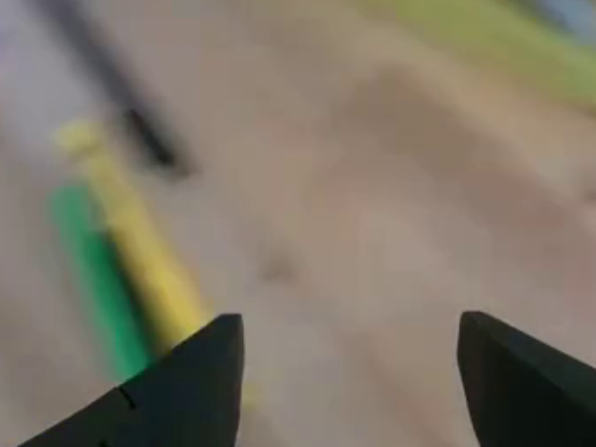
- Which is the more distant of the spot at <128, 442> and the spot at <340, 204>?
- The spot at <340, 204>.
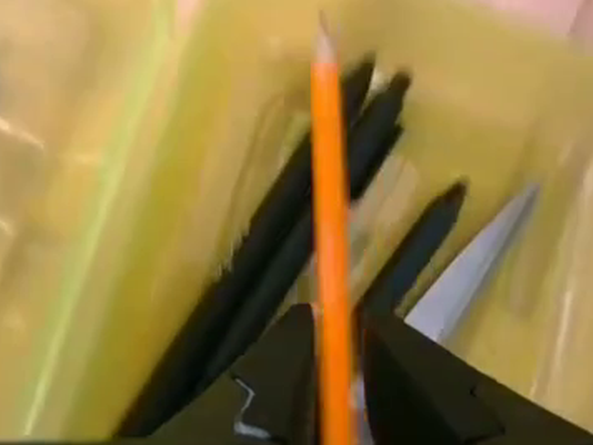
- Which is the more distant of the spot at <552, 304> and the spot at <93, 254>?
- The spot at <552, 304>.
